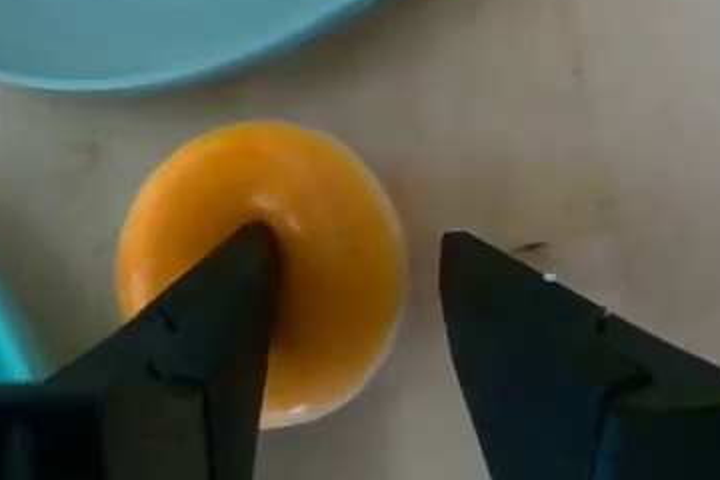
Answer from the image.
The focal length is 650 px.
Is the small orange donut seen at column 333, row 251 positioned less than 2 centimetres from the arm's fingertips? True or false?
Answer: true
